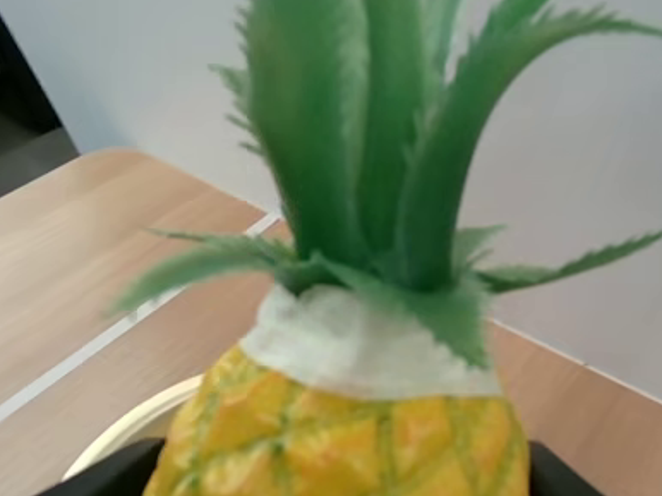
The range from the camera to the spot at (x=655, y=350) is 327 mm.
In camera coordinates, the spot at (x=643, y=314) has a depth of 319 mm.
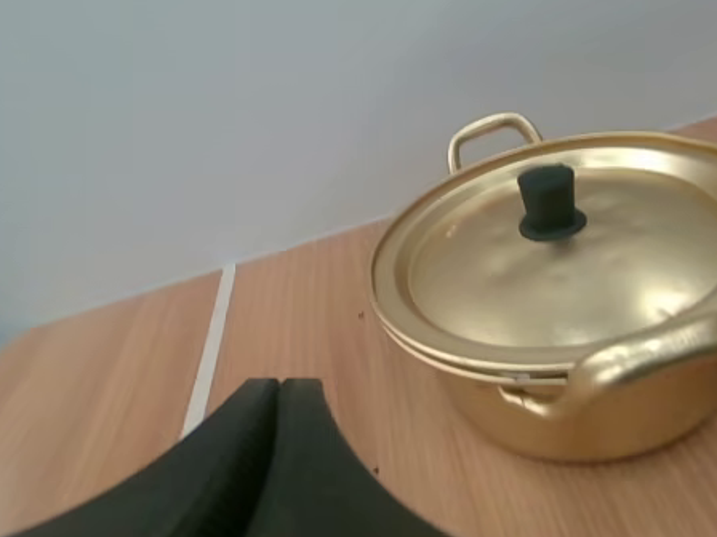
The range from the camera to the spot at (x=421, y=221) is 310 mm.
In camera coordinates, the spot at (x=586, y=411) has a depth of 219 mm.
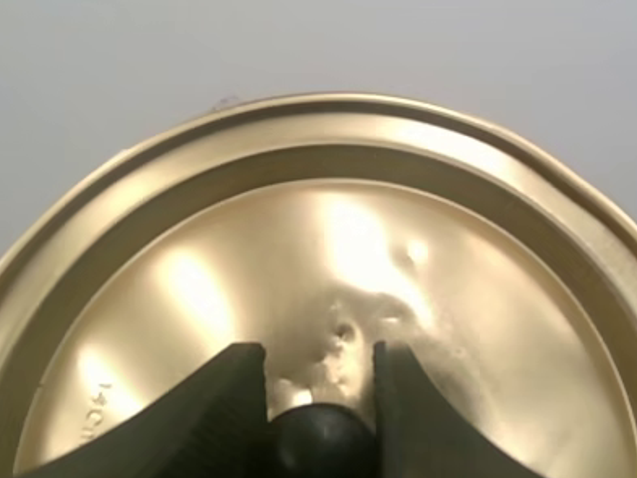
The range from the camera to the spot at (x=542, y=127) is 382 mm.
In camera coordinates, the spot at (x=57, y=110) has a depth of 350 mm.
